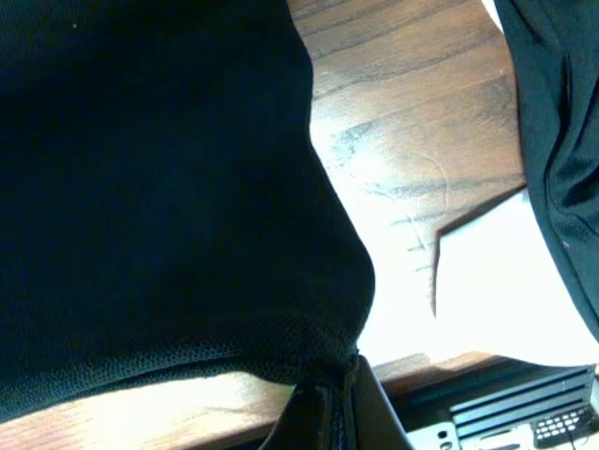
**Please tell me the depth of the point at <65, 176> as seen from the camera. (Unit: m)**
approximately 0.150m

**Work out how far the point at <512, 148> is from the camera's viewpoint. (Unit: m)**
approximately 0.191m

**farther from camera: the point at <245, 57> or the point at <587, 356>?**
the point at <587, 356>

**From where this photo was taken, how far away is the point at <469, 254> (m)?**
approximately 0.220m

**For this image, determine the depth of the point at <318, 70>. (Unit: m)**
approximately 0.165m

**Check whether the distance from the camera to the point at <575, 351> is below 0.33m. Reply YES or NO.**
YES

